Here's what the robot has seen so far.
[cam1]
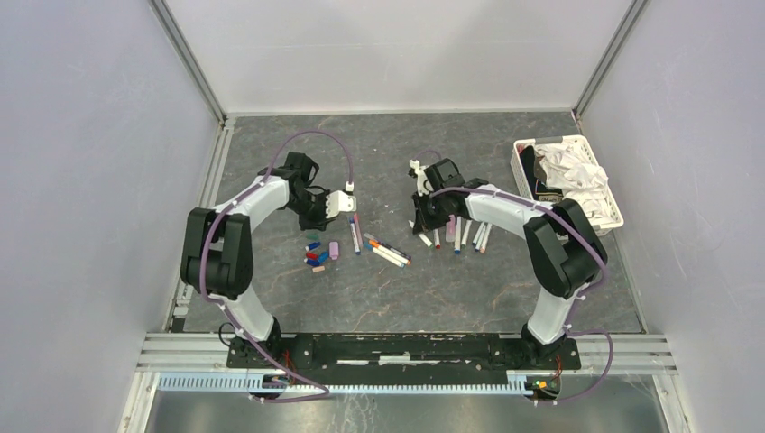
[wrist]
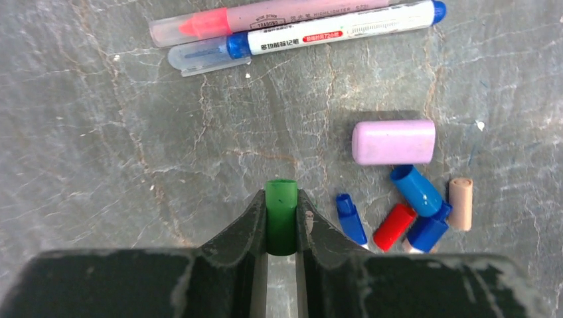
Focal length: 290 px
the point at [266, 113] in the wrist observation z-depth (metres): 0.16
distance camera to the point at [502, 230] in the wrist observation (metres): 0.18
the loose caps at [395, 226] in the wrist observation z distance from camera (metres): 0.18
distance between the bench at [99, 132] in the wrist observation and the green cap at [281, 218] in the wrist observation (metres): 0.13
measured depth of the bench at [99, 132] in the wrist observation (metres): 0.17
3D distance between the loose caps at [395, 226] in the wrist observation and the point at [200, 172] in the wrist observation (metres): 0.13
